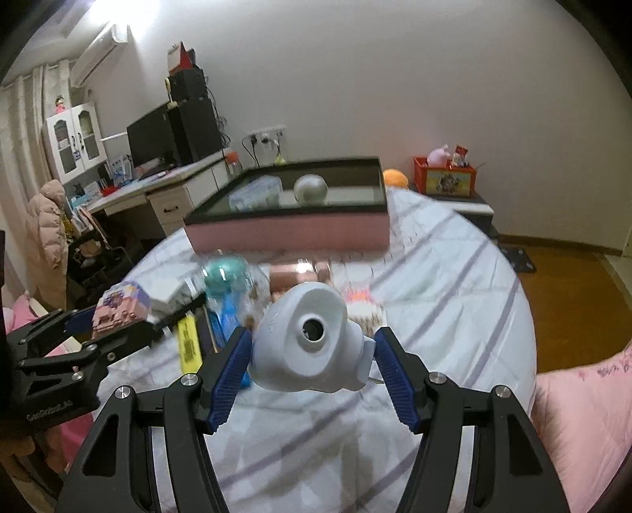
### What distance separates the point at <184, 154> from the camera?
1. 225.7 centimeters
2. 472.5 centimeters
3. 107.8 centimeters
3

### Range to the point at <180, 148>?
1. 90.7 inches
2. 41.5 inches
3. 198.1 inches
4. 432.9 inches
2

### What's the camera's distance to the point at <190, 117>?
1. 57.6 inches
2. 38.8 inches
2

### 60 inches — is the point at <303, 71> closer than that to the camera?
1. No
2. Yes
2

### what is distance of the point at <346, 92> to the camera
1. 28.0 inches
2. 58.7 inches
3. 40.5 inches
3

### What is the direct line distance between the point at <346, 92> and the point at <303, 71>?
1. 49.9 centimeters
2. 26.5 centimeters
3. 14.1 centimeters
2

